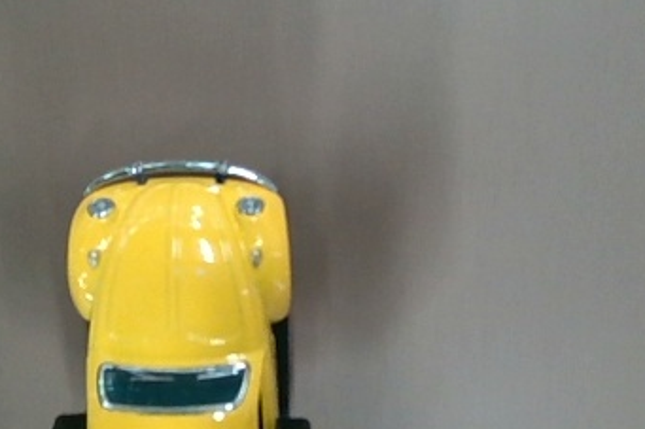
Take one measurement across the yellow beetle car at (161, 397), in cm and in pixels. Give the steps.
True span ≈ 3.9 cm
Edges: (87, 397), (277, 397)
Span in the image = 277 - 87 = 190 px
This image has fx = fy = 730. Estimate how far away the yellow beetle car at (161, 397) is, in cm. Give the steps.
Distance from the camera = focal length · true span / span in the image = 730 · 3.9 / 190 = 15.0 cm
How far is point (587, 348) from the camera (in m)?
0.162
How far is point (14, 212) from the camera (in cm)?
17.0
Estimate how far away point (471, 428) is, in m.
0.168
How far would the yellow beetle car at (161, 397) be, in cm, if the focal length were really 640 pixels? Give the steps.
Distance from the camera = focal length · true span / span in the image = 640 · 3.9 / 190 = 13.1 cm
